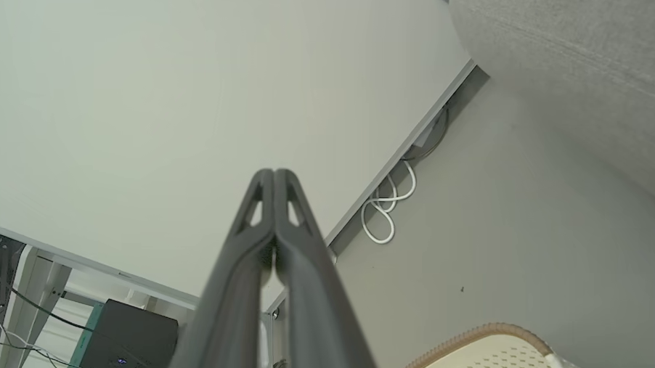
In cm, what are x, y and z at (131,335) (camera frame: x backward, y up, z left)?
(-190.8, -86.3, 110.3)

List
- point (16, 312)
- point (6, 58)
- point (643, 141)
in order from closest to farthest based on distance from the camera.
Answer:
point (643, 141) < point (6, 58) < point (16, 312)

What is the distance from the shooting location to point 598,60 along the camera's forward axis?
0.754ft

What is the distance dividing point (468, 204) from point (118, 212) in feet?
2.491

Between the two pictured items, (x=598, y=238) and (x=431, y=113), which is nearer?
(x=598, y=238)

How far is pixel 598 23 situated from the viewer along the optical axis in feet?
0.743

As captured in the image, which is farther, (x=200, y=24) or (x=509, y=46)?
(x=200, y=24)

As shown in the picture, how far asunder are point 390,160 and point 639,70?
2.080ft

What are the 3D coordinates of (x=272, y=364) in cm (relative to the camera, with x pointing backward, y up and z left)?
(-95.8, -48.1, 14.8)

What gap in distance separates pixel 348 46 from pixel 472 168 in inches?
13.34

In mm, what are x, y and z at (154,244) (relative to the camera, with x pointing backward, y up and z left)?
(-858, -155, 439)

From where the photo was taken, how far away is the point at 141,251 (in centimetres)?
86.2

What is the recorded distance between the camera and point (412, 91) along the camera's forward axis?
0.755 meters

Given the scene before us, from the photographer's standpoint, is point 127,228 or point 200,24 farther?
point 127,228

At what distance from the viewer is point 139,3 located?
56.4 cm

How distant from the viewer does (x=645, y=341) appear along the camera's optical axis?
1.412 ft

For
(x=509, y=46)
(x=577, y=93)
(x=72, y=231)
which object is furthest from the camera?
(x=72, y=231)

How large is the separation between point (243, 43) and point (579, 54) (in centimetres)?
53.8

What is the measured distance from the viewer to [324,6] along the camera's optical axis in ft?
2.072

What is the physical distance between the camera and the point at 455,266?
68.2 cm

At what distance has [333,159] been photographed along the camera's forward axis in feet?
2.660

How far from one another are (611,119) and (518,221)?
404 mm

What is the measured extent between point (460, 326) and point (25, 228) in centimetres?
96.1
